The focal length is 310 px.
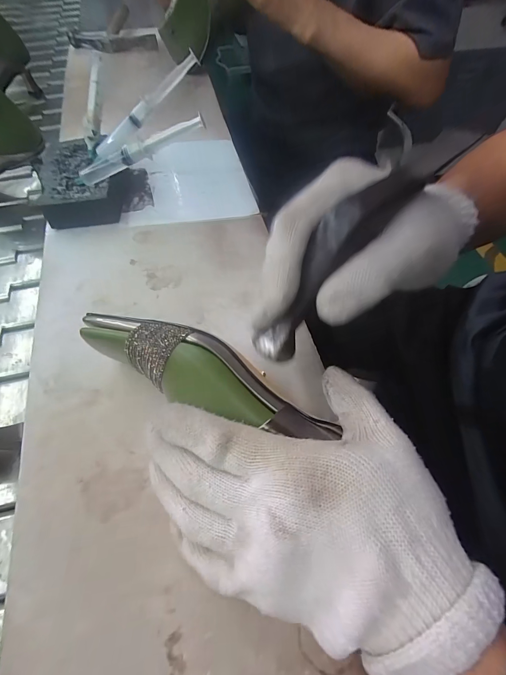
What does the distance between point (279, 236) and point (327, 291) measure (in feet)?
0.14

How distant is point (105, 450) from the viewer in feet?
0.77

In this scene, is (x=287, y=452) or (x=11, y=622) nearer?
(x=287, y=452)

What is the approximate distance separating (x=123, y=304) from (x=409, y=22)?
61.6cm

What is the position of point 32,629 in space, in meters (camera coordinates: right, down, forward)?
(-0.132, 0.175, 0.183)

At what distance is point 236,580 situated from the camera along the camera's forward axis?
0.16m

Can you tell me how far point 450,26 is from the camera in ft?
1.52

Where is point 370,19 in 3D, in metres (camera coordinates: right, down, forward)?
(0.190, -0.513, 0.494)

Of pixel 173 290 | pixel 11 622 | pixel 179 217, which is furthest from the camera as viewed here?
pixel 179 217

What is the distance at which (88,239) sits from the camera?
34.8cm

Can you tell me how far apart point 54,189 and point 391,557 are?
43.4 centimetres

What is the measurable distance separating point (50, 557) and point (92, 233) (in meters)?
0.31

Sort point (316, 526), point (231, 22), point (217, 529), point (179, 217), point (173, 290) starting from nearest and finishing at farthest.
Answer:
point (316, 526)
point (217, 529)
point (173, 290)
point (179, 217)
point (231, 22)

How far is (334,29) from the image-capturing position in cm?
49.2

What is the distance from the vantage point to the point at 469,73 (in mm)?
1093

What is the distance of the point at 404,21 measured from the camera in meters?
0.48

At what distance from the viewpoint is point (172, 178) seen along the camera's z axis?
408mm

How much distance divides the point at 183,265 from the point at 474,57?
1419 millimetres

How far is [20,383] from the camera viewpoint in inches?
12.56

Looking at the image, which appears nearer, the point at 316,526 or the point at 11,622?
the point at 316,526

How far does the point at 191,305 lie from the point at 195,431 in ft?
0.52

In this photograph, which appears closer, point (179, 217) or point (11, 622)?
point (11, 622)

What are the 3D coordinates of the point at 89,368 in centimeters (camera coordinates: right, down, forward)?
(-14.2, 2.7, 26.7)
